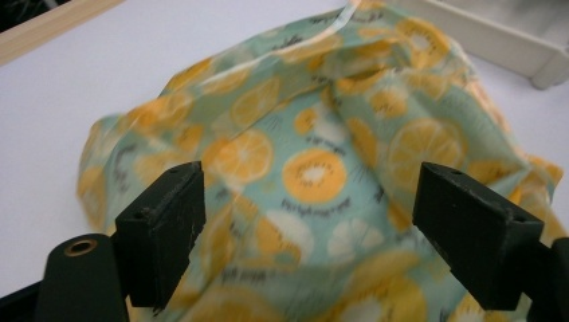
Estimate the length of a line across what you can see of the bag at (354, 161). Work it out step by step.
Real span ≈ 31.5 cm
Edges: (81, 161), (546, 161)
Span in pixels = 546 - 81 = 465 px
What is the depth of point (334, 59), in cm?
21.1
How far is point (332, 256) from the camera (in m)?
0.190
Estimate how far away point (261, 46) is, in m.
0.207
